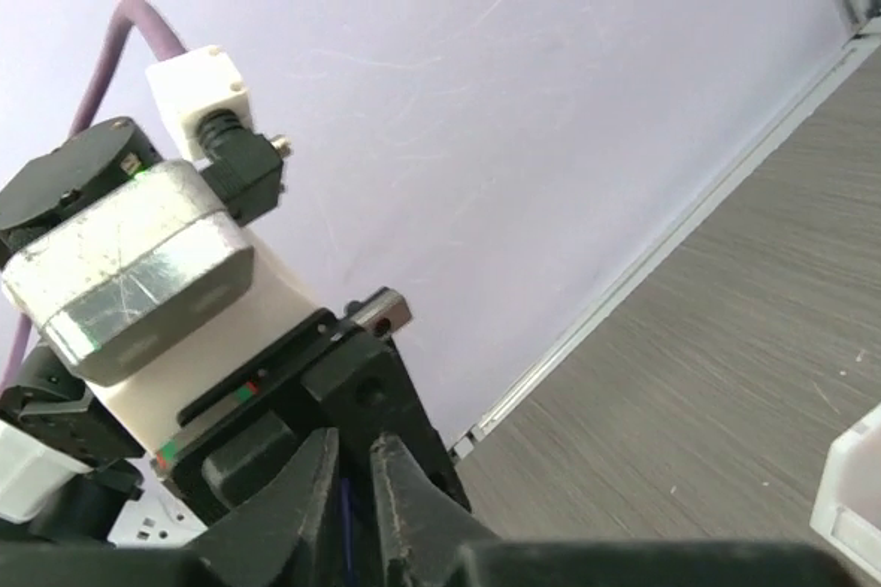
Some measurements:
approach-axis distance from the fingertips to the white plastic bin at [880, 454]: 0.12 m
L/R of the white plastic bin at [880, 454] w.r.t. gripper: right
